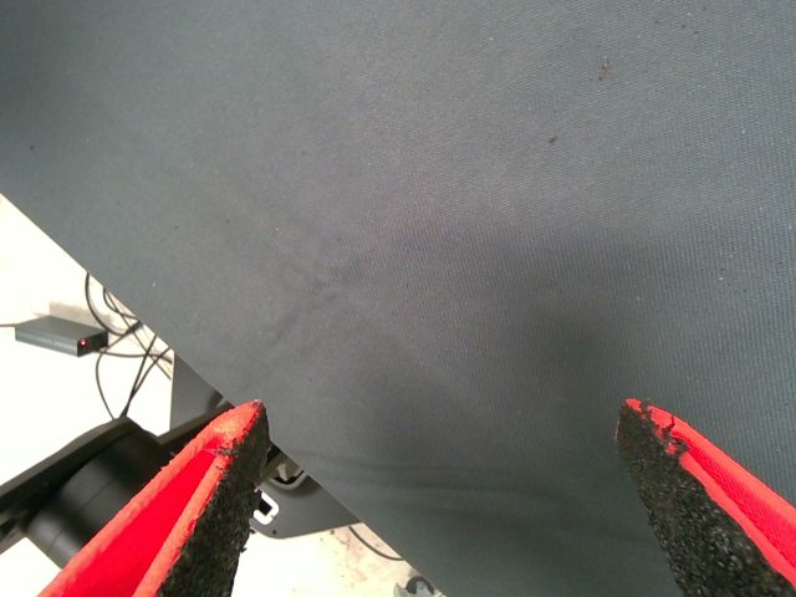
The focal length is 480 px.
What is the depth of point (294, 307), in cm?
18.0
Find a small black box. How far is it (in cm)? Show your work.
Pixel: (56, 337)
Endpoints: (56, 351), (64, 318)
Size in pixels = √((64 − 56)² + (351 − 318)²) = 34 px
Physical size ≈ 11.5 cm
Depth = focal length × physical size ÷ size in pixels = 480 × 11.5 ÷ 34 = 162.4 cm
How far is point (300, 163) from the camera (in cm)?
16.9
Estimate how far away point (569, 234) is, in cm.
15.1
